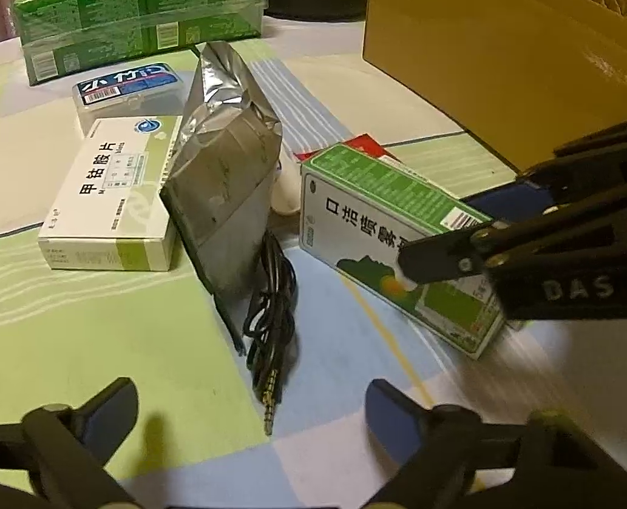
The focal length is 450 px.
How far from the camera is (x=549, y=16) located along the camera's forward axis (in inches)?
9.34

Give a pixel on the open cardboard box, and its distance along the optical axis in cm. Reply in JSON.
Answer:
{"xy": [505, 71], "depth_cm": 29.2}

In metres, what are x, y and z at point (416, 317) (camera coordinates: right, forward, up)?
(0.049, 0.211, -0.029)

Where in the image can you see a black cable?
[272, 314]

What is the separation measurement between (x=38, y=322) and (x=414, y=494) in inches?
7.38

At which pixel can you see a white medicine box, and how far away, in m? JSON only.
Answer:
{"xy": [117, 199], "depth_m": 0.221}

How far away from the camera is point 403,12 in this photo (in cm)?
35.4

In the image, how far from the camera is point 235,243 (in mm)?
181

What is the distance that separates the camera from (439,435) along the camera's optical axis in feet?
0.290

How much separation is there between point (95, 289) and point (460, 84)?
0.303 metres

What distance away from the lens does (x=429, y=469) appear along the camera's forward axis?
2.93 inches

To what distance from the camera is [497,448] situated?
88 mm

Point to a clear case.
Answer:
(128,90)

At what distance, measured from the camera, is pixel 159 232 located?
210mm

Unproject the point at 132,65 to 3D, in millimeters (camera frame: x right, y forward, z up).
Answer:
(-175, 401, 192)

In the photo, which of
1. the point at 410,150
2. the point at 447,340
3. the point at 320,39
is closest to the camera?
the point at 447,340

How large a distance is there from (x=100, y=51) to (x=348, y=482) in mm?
430

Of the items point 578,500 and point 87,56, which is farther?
point 87,56

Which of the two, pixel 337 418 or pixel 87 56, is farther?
pixel 87 56

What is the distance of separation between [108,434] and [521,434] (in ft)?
0.343

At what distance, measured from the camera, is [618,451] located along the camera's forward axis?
0.176 m

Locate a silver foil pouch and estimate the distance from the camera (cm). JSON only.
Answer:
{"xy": [226, 181], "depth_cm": 17.1}
